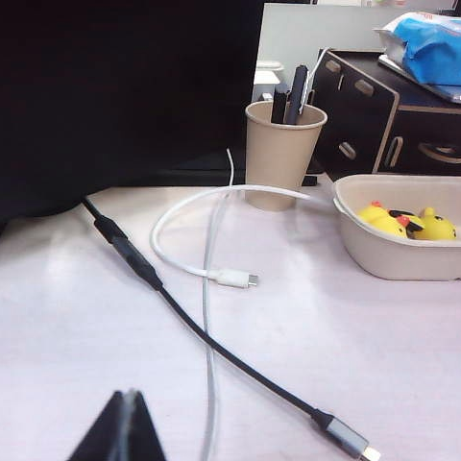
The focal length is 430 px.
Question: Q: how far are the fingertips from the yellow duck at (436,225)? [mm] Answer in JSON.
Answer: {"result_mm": 366}

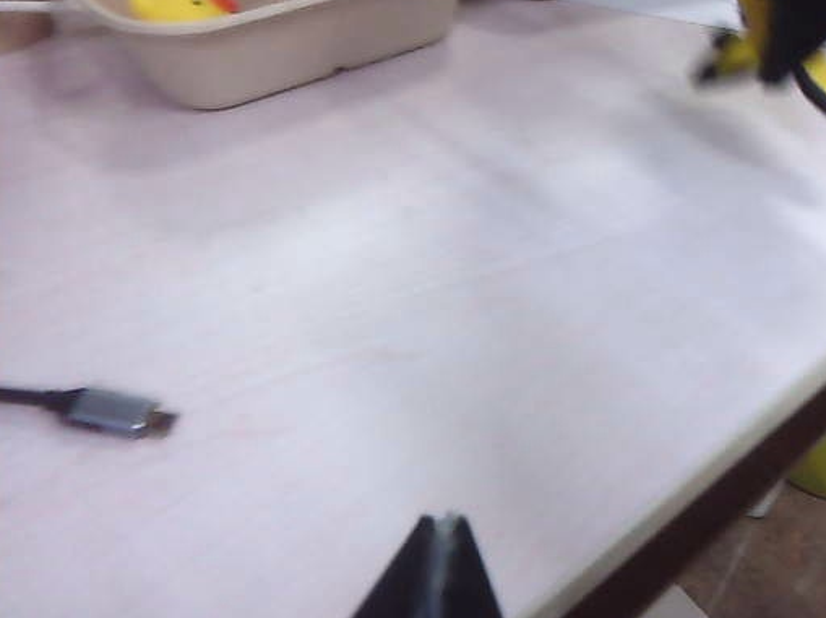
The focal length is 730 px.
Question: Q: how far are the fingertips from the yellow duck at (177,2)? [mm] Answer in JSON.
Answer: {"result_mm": 299}

